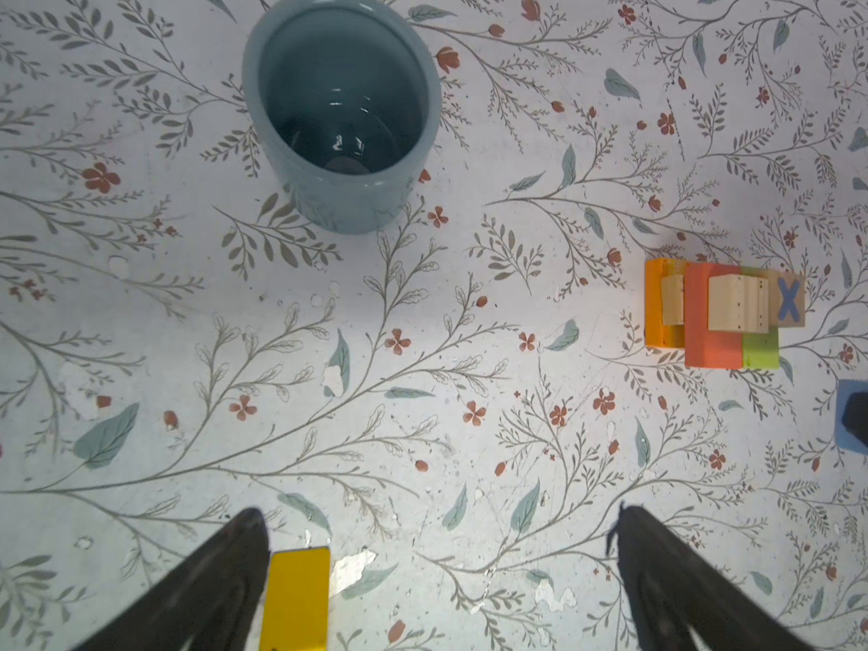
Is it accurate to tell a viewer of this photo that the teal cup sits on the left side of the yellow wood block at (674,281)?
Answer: yes
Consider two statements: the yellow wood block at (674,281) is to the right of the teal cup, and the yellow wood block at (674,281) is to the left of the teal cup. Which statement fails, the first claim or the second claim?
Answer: the second claim
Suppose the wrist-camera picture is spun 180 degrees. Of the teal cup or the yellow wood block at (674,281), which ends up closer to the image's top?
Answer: the yellow wood block
